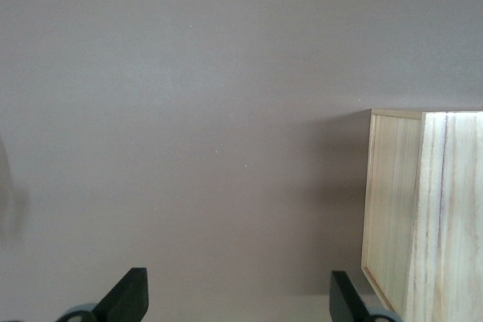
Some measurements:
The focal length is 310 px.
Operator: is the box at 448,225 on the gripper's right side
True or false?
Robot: True.
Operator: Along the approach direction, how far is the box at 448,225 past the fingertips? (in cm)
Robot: 27.0 centimetres.
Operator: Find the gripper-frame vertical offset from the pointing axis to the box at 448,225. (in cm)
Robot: 3.8 centimetres down.
